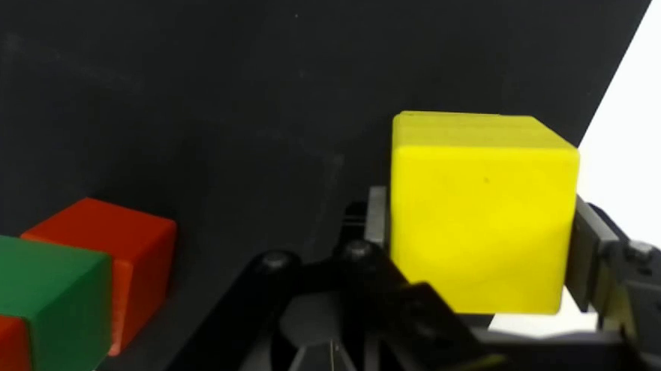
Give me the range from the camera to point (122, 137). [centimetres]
26.6 cm.
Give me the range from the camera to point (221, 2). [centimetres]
23.9 cm.
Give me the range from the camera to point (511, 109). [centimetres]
23.8 cm.
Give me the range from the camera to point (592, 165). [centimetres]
24.2 cm.
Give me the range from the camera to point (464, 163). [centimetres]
13.9 cm.
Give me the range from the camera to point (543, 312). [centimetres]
15.2 cm.
